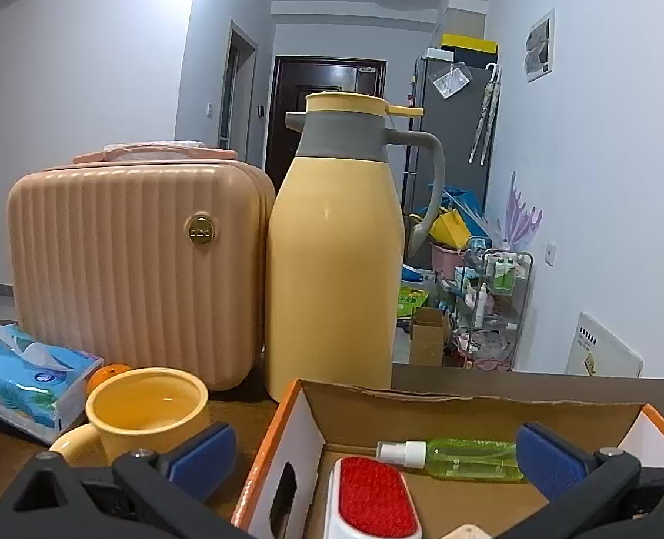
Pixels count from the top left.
What's the z-distance of the yellow thermos jug near [336, 255] from the camera? About 40 centimetres from the camera.
Estimate the distance between the camera and the open cardboard box near [474, 405]. About 34 centimetres from the camera.
Is the camera closer to the point at [244, 425] than to the point at [144, 83]? (Y/N) Y
Which of these is closer to the viewer: the point at [459, 127] or the point at [248, 88]? Pretty sure it's the point at [459, 127].
Of the two, the point at [290, 474] and the point at [547, 225], which one is farther back? The point at [547, 225], I'd say.
